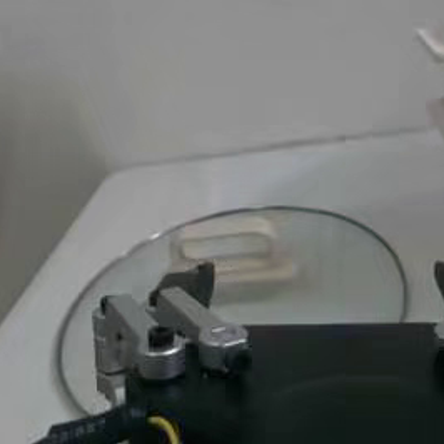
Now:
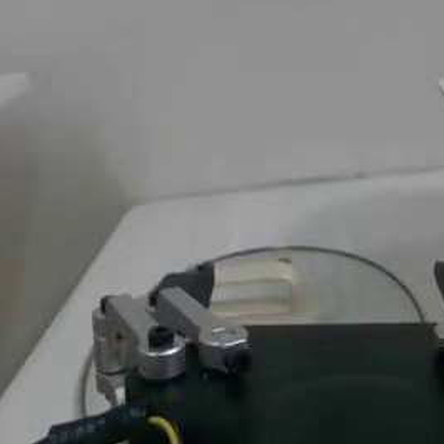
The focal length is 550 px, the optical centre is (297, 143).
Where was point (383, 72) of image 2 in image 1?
[363, 32]
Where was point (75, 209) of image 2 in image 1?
[52, 176]
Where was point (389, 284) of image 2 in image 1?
[369, 240]
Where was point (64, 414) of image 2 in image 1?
[40, 372]
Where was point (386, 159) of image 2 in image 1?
[367, 121]
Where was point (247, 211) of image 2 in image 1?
[227, 174]
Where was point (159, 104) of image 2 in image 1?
[135, 66]
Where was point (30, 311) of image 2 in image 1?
[10, 281]
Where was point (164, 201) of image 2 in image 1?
[143, 166]
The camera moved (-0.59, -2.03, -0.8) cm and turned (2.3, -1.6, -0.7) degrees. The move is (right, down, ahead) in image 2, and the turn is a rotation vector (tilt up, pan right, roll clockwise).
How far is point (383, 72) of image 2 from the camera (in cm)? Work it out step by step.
Match in image 1: (363, 32)
Lens distortion: small
Corrected for the turn = (363, 32) rotated by (-2.3, 1.6, 0.7) degrees = (379, 55)
Disparity in y = 55 - 72 = -17 px
Pixels from centre = 55 - 143 = -88 px
Depth = (focal length * move down - pixels from centre * move ahead) / disparity = (550 * (-2.03) - (-88) * (-0.8)) / (-17) = (-1116.5 - 70.4) / (-17) = -1186.9 / (-17) = 69.8 cm
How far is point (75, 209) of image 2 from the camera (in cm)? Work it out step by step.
Match in image 1: (52, 176)
Lens distortion: small
Corrected for the turn = (52, 176) rotated by (-2.3, 1.6, 0.7) degrees = (69, 195)
Disparity in y = 195 - 209 = -14 px
Pixels from centre = 195 - 143 = 52 px
Depth = (focal length * move down - pixels from centre * move ahead) / disparity = (550 * (-2.03) - 52 * (-0.8)) / (-14) = (-1116.5 - (-41.6)) / (-14) = -1074.9 / (-14) = 76.8 cm
